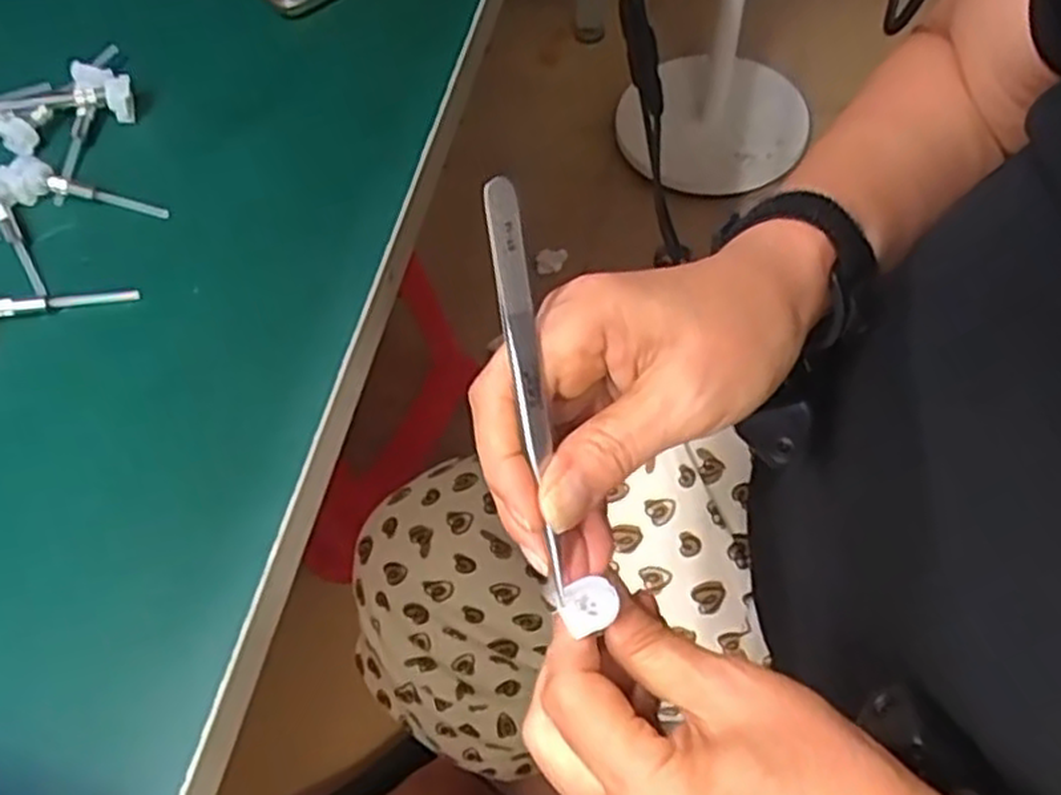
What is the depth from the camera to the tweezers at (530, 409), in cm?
25.4
